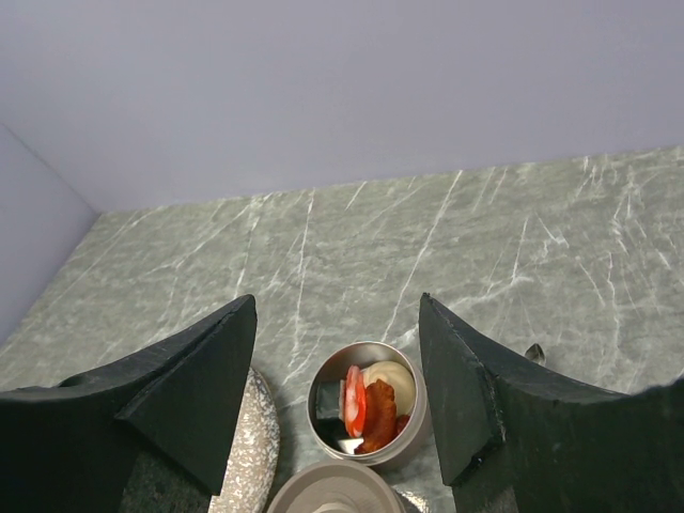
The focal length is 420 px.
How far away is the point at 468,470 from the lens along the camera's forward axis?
0.282ft

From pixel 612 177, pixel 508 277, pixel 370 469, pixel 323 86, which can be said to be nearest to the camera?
pixel 370 469

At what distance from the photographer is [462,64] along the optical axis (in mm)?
500

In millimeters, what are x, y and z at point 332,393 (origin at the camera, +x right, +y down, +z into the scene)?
(-16, 135, 405)

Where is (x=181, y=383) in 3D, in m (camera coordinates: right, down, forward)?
(-0.035, 0.027, 0.086)

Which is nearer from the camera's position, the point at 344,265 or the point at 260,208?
the point at 344,265

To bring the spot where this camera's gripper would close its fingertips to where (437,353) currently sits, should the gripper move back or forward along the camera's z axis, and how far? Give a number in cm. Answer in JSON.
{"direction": "back", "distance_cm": 3.5}

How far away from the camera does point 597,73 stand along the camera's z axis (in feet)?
1.540

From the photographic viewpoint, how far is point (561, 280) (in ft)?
1.474

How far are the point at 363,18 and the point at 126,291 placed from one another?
56.5cm

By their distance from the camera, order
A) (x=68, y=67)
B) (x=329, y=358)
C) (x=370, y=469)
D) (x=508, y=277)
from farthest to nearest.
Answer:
(x=68, y=67) → (x=508, y=277) → (x=329, y=358) → (x=370, y=469)

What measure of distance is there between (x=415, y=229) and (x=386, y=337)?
0.163m

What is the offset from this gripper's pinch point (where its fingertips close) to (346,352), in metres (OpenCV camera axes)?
(0.002, 0.081, 0.278)

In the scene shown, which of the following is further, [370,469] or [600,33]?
[600,33]

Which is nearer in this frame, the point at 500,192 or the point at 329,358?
the point at 329,358

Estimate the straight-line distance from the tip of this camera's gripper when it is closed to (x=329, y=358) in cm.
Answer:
28.8

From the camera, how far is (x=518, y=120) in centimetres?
53.5

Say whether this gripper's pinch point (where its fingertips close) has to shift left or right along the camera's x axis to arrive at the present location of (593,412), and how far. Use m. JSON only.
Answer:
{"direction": "right", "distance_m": 0.031}

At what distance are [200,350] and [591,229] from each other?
0.493m

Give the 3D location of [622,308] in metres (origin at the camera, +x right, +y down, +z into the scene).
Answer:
(0.268, 0.053, 0.409)

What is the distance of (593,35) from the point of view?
1.450ft

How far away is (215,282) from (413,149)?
0.358 meters

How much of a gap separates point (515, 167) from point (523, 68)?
0.135 meters

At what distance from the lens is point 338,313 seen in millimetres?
526

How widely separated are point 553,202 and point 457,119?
0.163 meters

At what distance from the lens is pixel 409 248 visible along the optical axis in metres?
0.552

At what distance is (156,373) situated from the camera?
0.080 m
